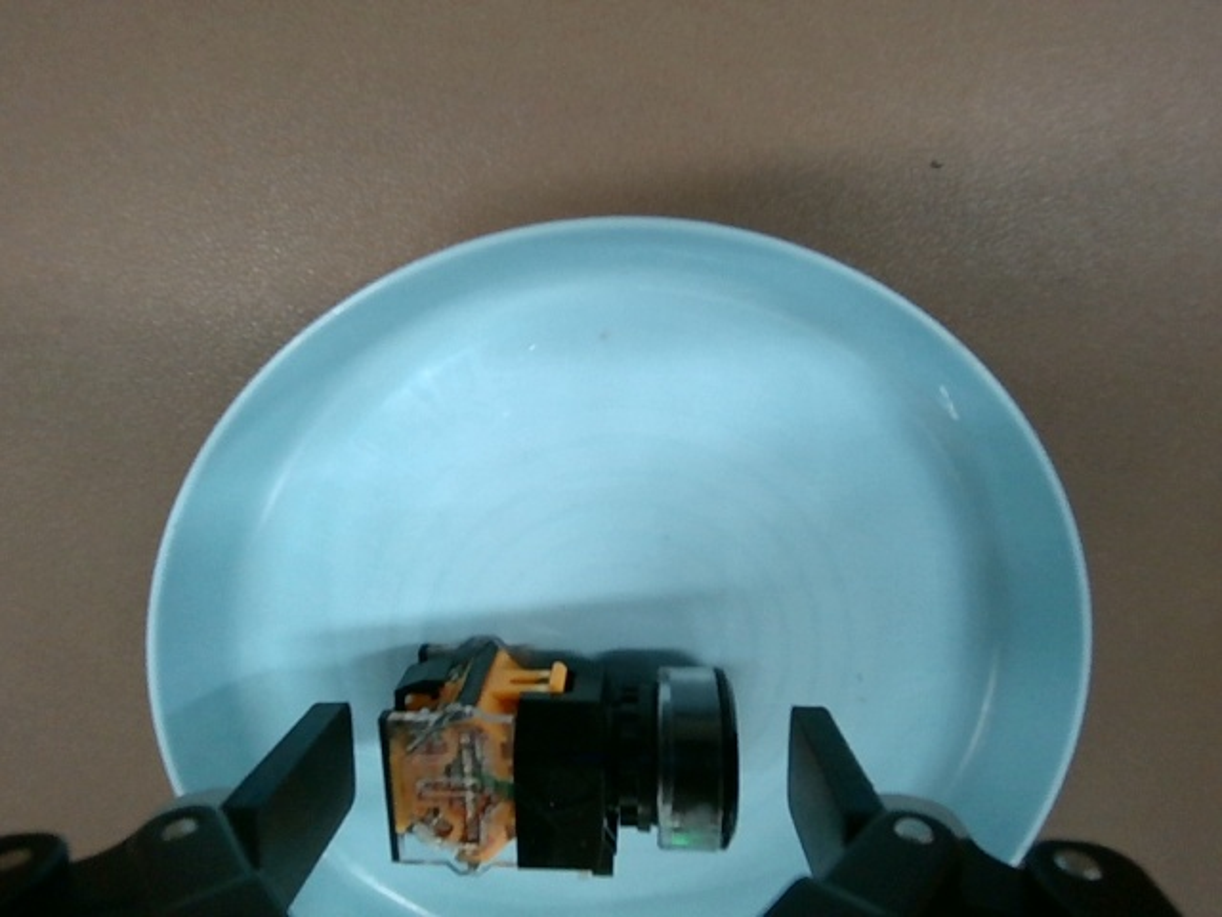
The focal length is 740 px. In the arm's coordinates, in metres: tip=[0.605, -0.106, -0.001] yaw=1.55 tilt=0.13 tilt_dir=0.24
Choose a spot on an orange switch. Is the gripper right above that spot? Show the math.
Orange switch: at (554, 774)
Going straight down, the gripper lands at: (570, 746)
Error right in the image ≈ -0.002 m
Error up in the image ≈ 0.011 m (as if seen from straight overhead; perspective puts the point's pixel below the landing spot)
Image right, in the arm's axes = (cos(yaw), sin(yaw)) = (cos(1.55), sin(1.55)) = (0.021, 1.000)
Image up, in the arm's axes = (-sin(yaw), cos(yaw)) = (-1.000, 0.021)
Move = error right × image right + error up × image up = -0.002 × (0.021, 1.000) + 0.011 × (-1.000, 0.021) = (-0.011, -0.002) m
New position = tip + move = (0.605, -0.106) + (-0.011, -0.002) = (0.594, -0.108) m
Length of the move = √((-0.011)² + (-0.002)²) = 0.011 m
Lined up (within 0.02 m)? 0.011 < 0.02, so yes
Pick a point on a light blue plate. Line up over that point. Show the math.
Light blue plate: at (631, 440)
Going straight down, the gripper lands at: (570, 746)
Error right in the image ≈ 0.015 m
Error up in the image ≈ 0.069 m
Image right, in the arm's axes = (cos(yaw), sin(yaw)) = (cos(1.55), sin(1.55)) = (0.021, 1.000)
Image up, in the arm's axes = (-sin(yaw), cos(yaw)) = (-1.000, 0.021)
Move = error right × image right + error up × image up = 0.015 × (0.021, 1.000) + 0.069 × (-1.000, 0.021) = (-0.069, 0.016) m
New position = tip + move = (0.605, -0.106) + (-0.069, 0.016) = (0.536, -0.090) m
Length of the move = √((-0.069)² + 0.016²) = 0.071 m
Lined up already (within 0.02 m)? 0.071 ≥ 0.02, so no
